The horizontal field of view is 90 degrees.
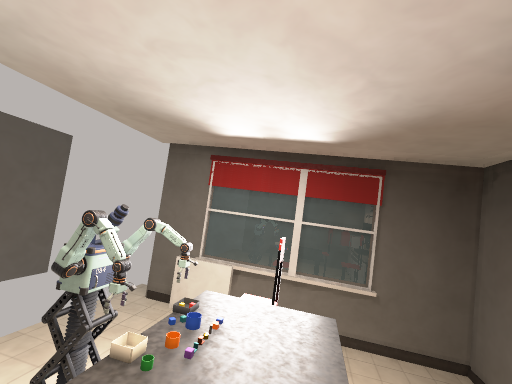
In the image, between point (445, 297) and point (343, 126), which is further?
point (445, 297)

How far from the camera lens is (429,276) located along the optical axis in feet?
11.410

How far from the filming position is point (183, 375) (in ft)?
4.065

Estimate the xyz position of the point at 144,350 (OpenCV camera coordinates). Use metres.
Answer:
(-0.599, 0.851, 1.372)

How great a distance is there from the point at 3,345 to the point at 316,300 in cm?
368.5

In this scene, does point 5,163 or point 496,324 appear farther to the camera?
point 5,163

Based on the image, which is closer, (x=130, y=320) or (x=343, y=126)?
(x=343, y=126)

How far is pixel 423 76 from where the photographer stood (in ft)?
5.321

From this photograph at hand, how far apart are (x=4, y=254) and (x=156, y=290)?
2553 millimetres

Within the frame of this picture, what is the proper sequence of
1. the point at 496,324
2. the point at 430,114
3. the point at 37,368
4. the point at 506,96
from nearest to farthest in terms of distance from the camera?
the point at 506,96, the point at 430,114, the point at 37,368, the point at 496,324

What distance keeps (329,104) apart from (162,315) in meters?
3.656

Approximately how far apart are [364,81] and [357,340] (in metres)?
3.430

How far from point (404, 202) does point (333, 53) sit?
285.8 cm

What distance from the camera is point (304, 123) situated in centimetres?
272.5

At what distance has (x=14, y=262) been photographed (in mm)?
4390

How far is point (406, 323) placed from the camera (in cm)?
348.5

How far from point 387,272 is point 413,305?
0.523m

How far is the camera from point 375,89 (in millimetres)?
1854

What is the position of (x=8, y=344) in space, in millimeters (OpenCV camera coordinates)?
(-2590, 1596, 2675)

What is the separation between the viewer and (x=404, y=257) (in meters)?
3.568

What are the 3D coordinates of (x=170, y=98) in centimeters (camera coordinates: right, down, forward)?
(-84.9, -92.9, 253.8)

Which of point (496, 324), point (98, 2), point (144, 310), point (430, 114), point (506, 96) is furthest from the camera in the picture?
point (144, 310)

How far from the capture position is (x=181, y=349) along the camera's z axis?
145.2cm
